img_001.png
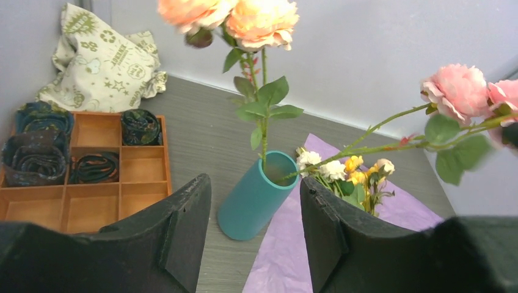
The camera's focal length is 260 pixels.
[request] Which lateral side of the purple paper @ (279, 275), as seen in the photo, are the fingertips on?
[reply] Left.
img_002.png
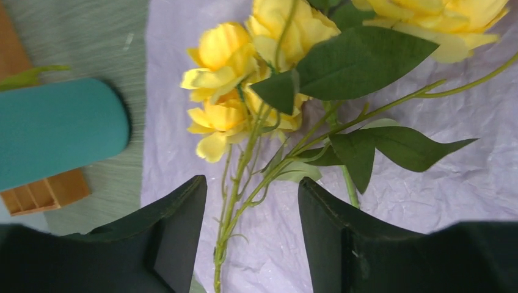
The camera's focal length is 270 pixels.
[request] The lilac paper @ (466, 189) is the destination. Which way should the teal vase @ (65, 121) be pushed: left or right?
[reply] Right.
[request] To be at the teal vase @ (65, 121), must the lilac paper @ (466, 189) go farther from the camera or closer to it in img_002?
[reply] Farther.
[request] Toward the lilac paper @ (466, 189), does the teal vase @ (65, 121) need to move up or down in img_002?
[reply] Down.
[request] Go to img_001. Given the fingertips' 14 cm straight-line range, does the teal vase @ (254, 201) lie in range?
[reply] No.
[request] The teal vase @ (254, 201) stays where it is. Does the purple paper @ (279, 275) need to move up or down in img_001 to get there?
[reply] Up.
